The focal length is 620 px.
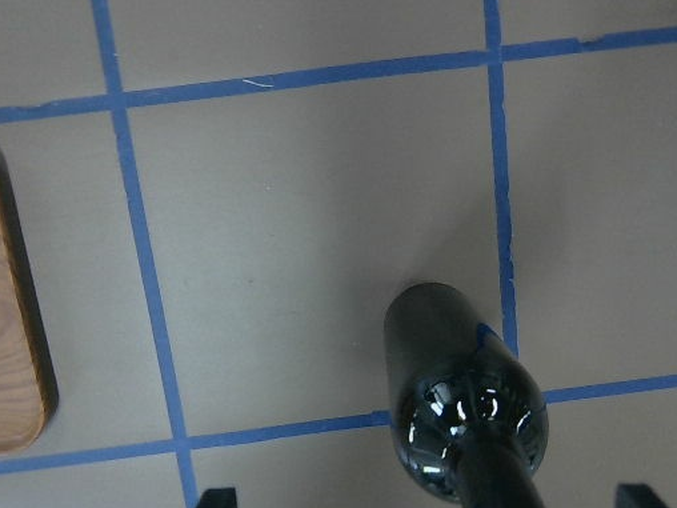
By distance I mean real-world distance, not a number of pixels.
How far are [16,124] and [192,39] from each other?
12.6cm

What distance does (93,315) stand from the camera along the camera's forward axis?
1.413 ft

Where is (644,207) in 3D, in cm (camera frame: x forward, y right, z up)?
(41.0, 20.7, 3.2)

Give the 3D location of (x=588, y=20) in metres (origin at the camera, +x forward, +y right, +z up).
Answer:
(0.390, 0.159, 0.148)

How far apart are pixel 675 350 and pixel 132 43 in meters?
0.420

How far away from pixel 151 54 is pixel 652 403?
419 millimetres

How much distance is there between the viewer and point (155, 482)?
45.3cm

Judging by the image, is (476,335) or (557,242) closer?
(476,335)

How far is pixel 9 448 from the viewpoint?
17.47 inches

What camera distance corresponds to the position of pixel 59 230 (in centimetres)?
42.1

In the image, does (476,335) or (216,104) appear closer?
(476,335)

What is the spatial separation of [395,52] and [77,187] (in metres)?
0.223

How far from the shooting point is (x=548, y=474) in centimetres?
44.6

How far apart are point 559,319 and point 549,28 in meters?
0.193

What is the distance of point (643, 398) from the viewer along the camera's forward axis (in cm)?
43.4

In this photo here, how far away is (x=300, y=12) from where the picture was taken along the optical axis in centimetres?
39.3

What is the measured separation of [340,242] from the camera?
419 millimetres

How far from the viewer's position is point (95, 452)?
1.473ft

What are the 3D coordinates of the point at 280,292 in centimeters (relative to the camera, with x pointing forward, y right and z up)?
(42.6, -4.0, -2.7)

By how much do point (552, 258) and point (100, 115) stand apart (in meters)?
0.312

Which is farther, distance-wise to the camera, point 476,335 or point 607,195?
point 607,195
